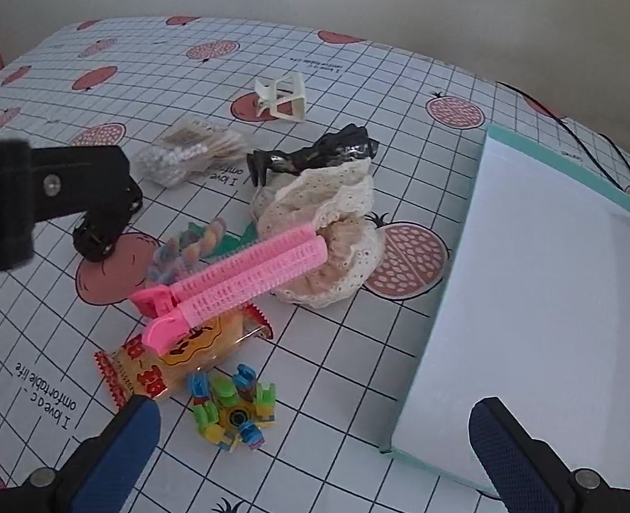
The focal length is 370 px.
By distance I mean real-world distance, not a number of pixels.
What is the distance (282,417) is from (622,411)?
239 mm

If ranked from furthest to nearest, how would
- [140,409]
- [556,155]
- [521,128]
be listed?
[521,128]
[556,155]
[140,409]

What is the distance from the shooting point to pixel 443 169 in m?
0.31

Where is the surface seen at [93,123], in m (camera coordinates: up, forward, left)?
(0.154, 0.349, 0.246)

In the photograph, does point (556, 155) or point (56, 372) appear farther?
point (556, 155)

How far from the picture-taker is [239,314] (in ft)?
0.65

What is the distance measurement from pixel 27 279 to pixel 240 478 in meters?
0.23

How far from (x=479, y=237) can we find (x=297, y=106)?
0.638 feet

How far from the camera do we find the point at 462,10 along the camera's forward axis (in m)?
0.42

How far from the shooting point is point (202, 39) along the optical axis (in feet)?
1.53

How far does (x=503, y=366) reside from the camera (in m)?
0.20

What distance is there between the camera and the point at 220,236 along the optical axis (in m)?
0.22

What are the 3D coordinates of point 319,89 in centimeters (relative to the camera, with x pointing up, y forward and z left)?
(17.9, 37.3, -0.5)

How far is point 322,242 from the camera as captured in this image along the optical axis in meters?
0.20

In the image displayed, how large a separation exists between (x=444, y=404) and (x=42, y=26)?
4.437 ft

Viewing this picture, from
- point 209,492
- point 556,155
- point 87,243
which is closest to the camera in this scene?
point 209,492

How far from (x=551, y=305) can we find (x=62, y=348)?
34.2cm

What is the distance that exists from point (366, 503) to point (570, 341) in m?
0.17

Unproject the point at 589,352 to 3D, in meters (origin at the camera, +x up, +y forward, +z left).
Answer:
(-0.063, 0.208, -0.197)

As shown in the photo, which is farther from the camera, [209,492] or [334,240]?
[334,240]

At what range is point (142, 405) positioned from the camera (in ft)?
0.29

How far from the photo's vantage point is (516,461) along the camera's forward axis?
7.1 centimetres

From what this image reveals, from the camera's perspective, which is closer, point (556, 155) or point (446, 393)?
point (446, 393)
